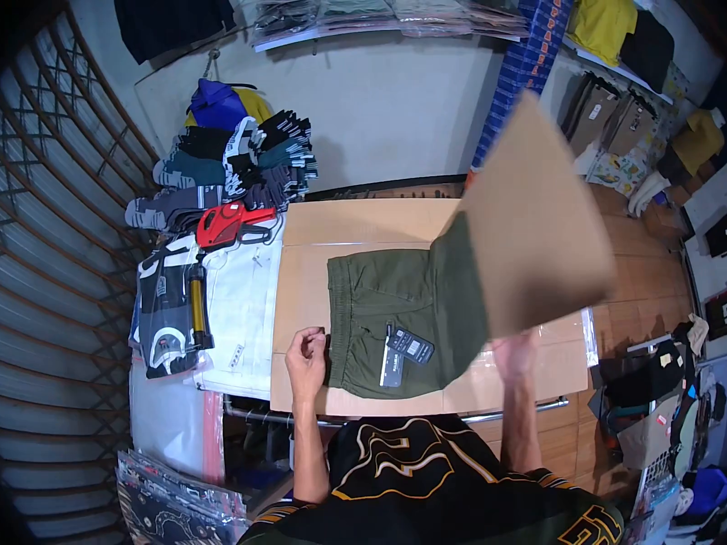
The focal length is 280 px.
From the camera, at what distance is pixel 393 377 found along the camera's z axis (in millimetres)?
518

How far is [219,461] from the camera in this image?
548 mm

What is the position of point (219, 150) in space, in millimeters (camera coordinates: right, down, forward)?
(-489, -410, 786)

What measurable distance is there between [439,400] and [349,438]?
200mm

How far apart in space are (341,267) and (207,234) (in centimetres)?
37.9

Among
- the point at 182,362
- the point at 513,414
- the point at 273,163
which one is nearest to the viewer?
the point at 513,414

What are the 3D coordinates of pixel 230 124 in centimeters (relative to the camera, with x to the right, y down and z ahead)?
(-58.5, -64.3, 99.3)

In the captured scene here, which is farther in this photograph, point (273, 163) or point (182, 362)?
point (273, 163)

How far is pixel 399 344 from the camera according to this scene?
1.763 feet

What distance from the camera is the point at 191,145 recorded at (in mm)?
789

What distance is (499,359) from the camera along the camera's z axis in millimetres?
414

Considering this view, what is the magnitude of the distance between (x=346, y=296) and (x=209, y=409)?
1.609 ft

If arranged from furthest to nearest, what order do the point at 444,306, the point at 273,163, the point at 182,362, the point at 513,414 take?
the point at 273,163
the point at 182,362
the point at 444,306
the point at 513,414

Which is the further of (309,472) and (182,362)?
(182,362)

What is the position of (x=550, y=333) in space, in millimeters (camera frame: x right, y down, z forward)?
(434, 141, 531)

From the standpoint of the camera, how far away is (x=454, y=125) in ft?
4.80

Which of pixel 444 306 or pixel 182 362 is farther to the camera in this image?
pixel 182 362

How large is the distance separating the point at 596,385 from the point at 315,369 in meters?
1.81

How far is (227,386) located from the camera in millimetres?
549

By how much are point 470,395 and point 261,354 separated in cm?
45.7

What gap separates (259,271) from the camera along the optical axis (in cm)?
65.3

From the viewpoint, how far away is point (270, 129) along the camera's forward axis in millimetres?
820

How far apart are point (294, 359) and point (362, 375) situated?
0.452ft
